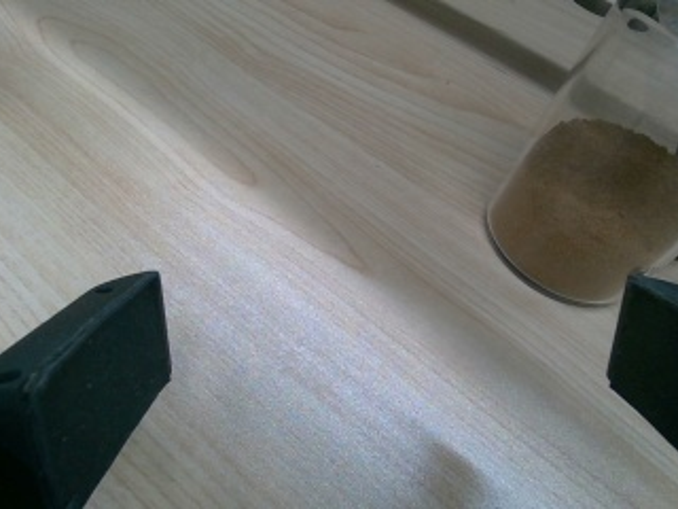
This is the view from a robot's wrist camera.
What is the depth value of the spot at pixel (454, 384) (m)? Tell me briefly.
0.126 m from the camera.
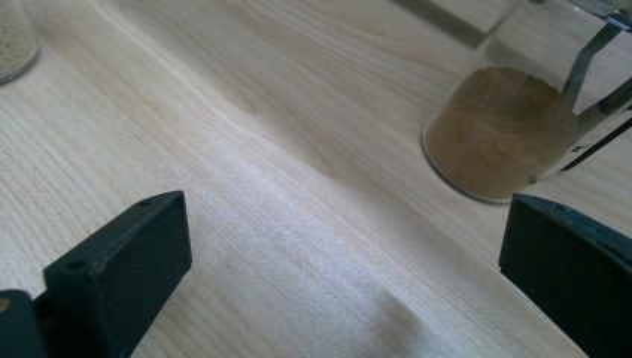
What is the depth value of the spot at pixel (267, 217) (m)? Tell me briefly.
0.121 m from the camera.
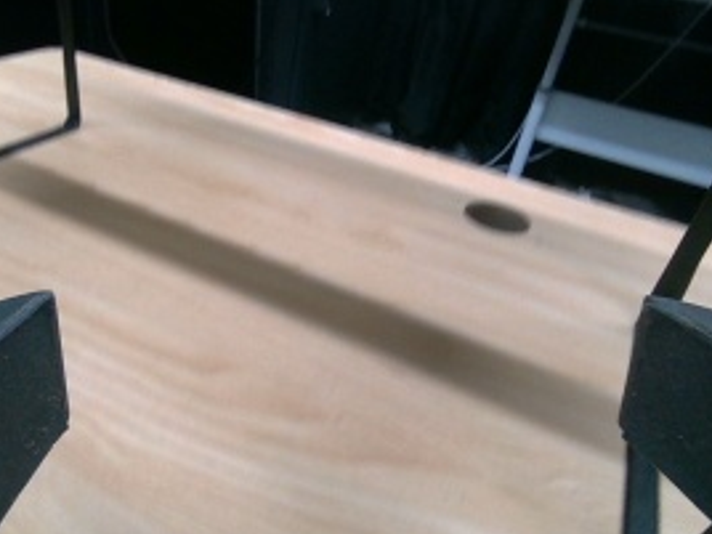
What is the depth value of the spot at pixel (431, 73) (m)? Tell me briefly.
2.063 m from the camera.
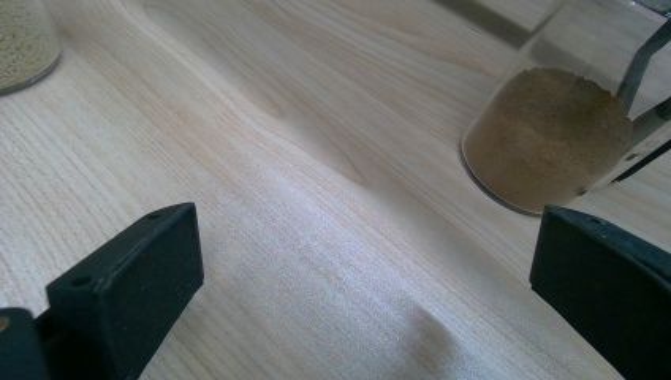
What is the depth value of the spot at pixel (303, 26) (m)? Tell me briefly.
0.201 m from the camera.
